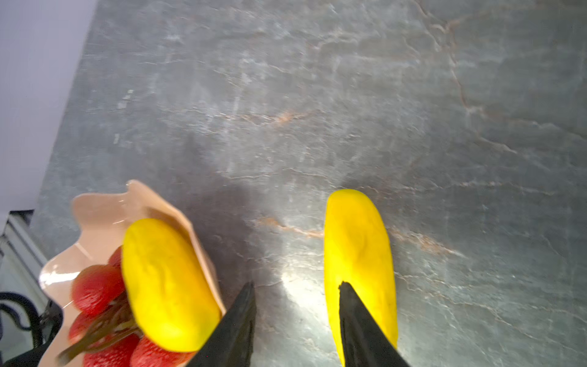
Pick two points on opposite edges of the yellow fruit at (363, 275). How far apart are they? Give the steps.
True size ≈ 4.6 cm
Edge pixels: (324, 279), (394, 273)
Size in pixels = √((394 - 324)² + (279 - 273)²) = 70 px
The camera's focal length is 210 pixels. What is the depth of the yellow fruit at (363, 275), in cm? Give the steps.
Depth = focal length × true size / size in pixels = 210 × 4.6 / 70 = 13.8 cm
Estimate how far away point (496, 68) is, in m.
0.153
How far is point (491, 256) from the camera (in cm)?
14.7
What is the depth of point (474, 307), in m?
0.149
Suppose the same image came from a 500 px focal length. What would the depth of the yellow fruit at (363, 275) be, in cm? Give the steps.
Depth = focal length × true size / size in pixels = 500 × 4.6 / 70 = 32.9 cm
